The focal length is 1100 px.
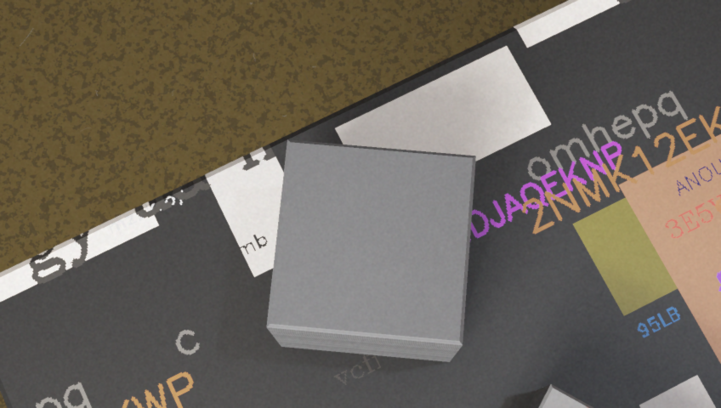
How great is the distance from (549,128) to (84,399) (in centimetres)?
16.2

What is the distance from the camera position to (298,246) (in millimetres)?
283

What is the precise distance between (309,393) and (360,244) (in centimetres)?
6.3

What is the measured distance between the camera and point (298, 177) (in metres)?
0.287

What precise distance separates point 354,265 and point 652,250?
4.05 inches

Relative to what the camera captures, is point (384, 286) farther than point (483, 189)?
No

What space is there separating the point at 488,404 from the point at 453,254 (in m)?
0.062

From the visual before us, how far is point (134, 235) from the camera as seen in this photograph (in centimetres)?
33.5

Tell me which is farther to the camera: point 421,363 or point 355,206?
point 421,363

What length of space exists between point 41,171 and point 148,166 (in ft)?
0.343

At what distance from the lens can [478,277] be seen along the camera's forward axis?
0.331 metres

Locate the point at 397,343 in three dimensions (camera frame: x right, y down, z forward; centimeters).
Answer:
(1.0, 3.7, 28.9)

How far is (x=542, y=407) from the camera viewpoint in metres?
0.295

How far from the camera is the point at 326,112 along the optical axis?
108.8 cm

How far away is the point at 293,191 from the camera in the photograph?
0.940 feet

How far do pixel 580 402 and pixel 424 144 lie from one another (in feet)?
0.307

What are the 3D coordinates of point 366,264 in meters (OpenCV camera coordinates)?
(0.002, 0.016, 0.282)

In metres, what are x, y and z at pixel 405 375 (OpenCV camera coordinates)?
(0.013, 0.050, 0.325)

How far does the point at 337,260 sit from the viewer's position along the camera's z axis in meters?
0.282

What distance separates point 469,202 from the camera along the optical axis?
0.286 m

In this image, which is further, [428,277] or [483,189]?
[483,189]
